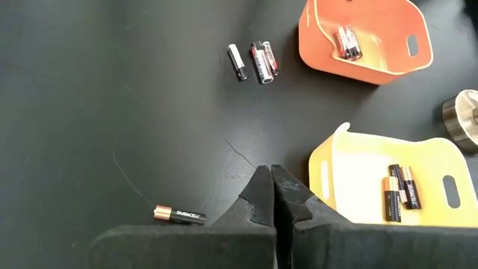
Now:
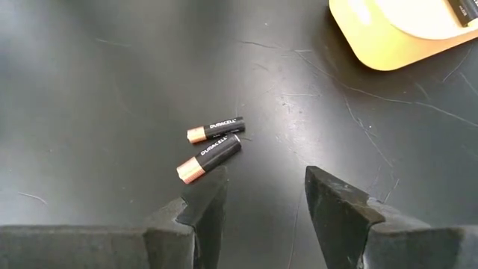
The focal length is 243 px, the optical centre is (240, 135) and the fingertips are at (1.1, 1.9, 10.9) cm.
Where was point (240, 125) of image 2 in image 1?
[202, 221]
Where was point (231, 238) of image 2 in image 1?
out of view
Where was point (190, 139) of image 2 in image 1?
[155, 213]
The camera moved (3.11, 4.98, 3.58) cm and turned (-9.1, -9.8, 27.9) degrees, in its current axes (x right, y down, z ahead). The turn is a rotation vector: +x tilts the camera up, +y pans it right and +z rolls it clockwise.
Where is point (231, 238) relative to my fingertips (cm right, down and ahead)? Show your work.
Match in image 1: out of view, so can't triangulate
Depth ≈ 17.2 cm
Right of the camera = (x − centre x) × depth / focal length = (231 − 240) × 17.2 / 243 = -0.6 cm
Down from the camera = (y − centre y) × depth / focal length = (238 − 135) × 17.2 / 243 = 7.3 cm
Offset = (right, down, depth) − fingertips = (-0.6, 7.3, 17.2) − (1.1, 1.9, 10.9) = (-1.7, 5.4, 6.3) cm
Would closing now pinch that exact spot? no
